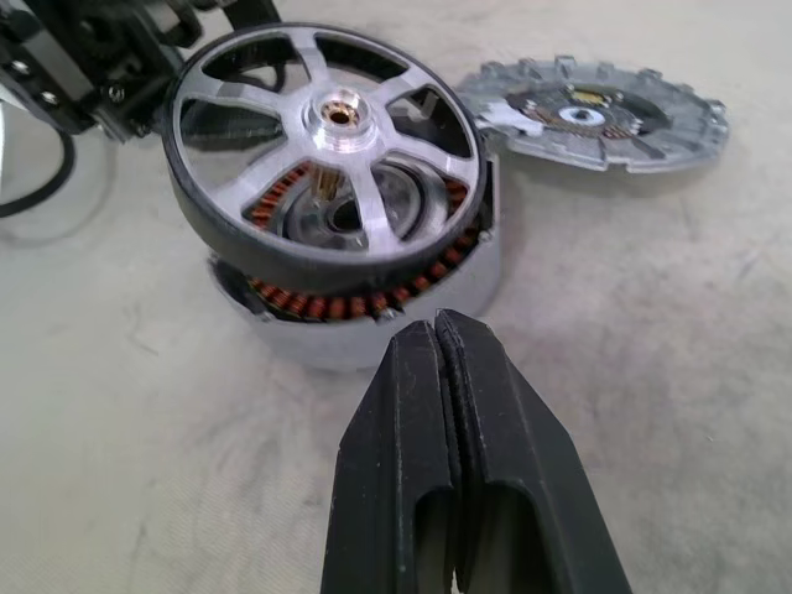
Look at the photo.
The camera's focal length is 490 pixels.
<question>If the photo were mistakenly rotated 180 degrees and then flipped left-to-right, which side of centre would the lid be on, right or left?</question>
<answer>Right.</answer>
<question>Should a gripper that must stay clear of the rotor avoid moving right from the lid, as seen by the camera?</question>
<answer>No.</answer>
